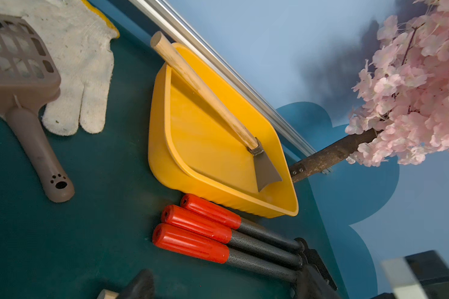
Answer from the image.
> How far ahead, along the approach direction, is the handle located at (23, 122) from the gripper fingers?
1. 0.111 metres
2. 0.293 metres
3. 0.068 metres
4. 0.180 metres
1
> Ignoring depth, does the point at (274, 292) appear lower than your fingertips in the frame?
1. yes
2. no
1
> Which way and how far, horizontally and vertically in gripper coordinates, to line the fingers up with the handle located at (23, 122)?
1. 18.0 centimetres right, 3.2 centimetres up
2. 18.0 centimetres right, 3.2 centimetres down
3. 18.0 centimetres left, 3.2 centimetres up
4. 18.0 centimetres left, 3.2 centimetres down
3
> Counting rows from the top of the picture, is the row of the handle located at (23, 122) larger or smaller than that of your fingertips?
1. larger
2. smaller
2
